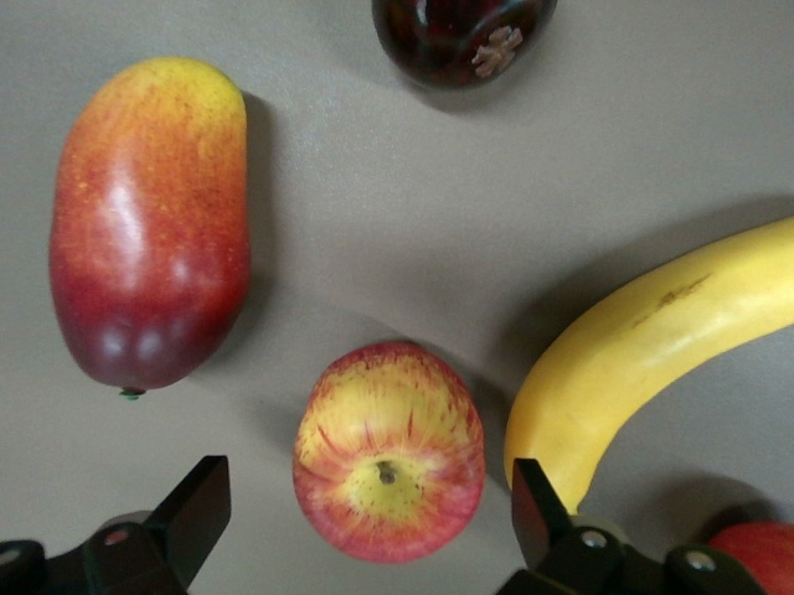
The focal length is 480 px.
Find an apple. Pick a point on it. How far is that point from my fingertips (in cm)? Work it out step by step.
Where the fingertips would meet: pixel (370, 484), depth ≈ 16.4 cm
Apple: pixel (388, 453), depth ≈ 15.3 cm
Forward = object depth - fingertip depth = 15.3 - 16.4 = -1.1 cm
Right of the fingertips ≈ 0.6 cm
Down from the fingertips ≈ -1.4 cm
Total distance = √(forward² + right² + down²) = √((-1.1)² + 0.6² + (-1.4)²) = 1.9 cm
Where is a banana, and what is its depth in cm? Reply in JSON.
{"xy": [656, 360], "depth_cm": 17.2}
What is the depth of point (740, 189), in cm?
19.7
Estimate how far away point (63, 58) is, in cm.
19.4
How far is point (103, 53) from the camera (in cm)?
19.3
